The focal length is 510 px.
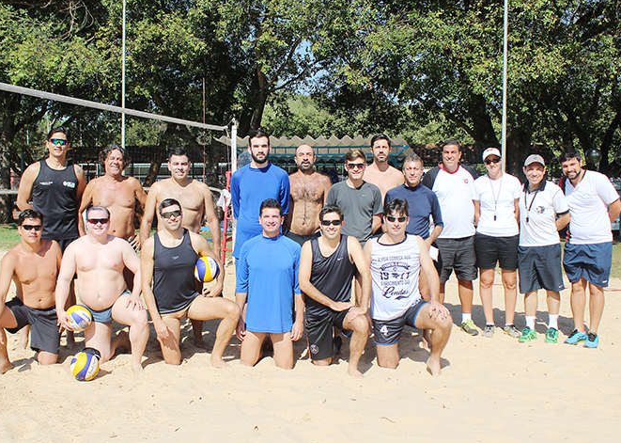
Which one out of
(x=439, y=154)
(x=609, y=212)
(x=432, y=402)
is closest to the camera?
(x=432, y=402)

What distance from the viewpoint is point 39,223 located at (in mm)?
3916

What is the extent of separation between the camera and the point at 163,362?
4058 mm

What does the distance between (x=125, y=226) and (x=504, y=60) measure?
8253mm

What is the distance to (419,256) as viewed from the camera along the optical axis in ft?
12.9

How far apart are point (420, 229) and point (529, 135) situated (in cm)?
1092

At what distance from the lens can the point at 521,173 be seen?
1400cm

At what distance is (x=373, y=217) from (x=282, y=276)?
1.08 meters

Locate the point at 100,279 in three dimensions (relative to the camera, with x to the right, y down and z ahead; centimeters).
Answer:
(-163, 45, 391)

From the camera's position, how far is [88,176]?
417 inches

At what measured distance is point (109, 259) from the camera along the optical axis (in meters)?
3.94

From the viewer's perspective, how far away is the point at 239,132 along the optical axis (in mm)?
15434

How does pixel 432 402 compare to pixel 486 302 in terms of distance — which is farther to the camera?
pixel 486 302

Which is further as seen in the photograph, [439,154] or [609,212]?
[439,154]

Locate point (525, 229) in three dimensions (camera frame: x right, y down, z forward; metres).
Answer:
(1.99, 0.07, 4.71)

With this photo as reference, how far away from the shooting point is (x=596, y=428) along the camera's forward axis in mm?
2972

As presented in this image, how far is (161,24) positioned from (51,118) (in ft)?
22.6

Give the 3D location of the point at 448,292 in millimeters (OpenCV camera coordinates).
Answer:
(1868, 954, 6861)

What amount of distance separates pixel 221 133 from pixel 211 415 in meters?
13.0

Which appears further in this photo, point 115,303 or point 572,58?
point 572,58

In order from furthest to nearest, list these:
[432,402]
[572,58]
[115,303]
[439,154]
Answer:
[439,154] > [572,58] > [115,303] > [432,402]

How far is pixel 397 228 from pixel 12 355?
10.9 feet

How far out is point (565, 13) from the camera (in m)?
11.9
